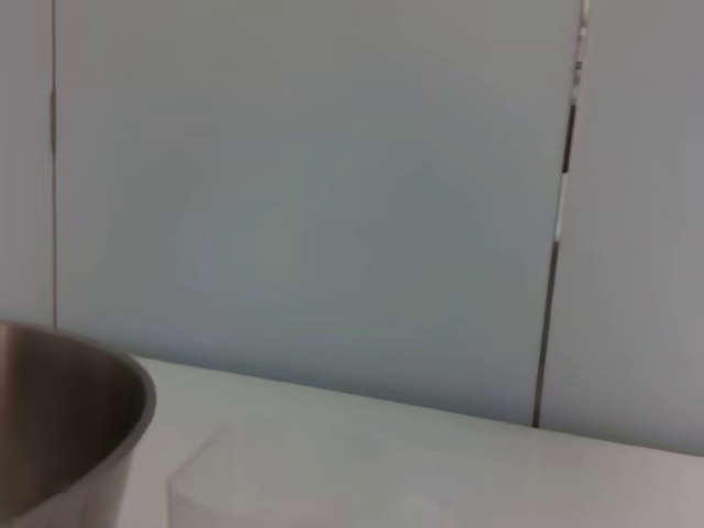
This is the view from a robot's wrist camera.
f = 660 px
Compute the depth of the spot at pixel <266, 54> in camera coordinates. Roughly is fine.
Answer:
It's about 48 centimeters away.
Which is the more distant of the spot at pixel <310, 20> and the translucent plastic grain cup at <276, 484>?
Answer:
That would be the spot at pixel <310, 20>.
Which has more distance from the camera: the spot at pixel <13, 43> or the spot at pixel <422, 415>?
Answer:
The spot at pixel <13, 43>, I'd say.
Is the spot at pixel <573, 498> or the spot at pixel <667, 261> the nearer one?
Answer:
the spot at pixel <573, 498>
I need to know if the spot at pixel <201, 37> is closer than 70 centimeters to the camera.
Answer:
yep
